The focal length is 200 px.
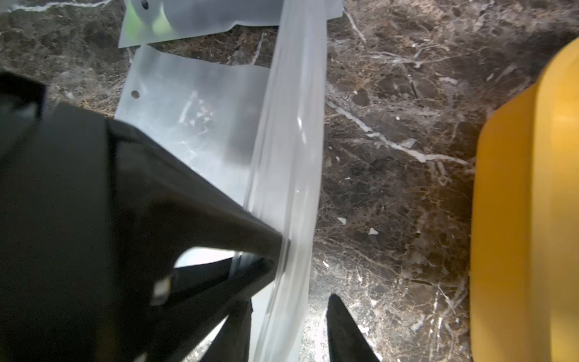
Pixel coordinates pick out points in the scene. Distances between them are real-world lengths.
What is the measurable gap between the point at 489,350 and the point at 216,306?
0.192 meters

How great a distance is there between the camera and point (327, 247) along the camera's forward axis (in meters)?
0.185

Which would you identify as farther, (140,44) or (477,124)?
(140,44)

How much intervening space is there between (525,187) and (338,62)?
170mm

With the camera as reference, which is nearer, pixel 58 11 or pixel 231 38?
pixel 231 38

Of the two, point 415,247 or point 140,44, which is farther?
point 140,44

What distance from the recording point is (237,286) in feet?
0.262

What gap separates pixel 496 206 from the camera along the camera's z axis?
0.475 ft

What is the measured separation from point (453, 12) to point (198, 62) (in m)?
0.262

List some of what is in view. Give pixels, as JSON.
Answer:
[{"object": "yellow tray", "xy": [534, 220]}]

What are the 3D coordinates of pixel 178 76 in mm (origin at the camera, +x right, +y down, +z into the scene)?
(-122, -106, 224)

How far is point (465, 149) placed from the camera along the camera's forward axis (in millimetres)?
187

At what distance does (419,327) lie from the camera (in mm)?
170

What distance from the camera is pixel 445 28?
0.204 meters

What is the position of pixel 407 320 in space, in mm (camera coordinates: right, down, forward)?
(99, 110, 171)

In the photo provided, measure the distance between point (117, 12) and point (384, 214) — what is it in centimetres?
36.7

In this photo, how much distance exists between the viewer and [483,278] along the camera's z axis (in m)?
0.150

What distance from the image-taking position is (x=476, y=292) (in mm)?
157
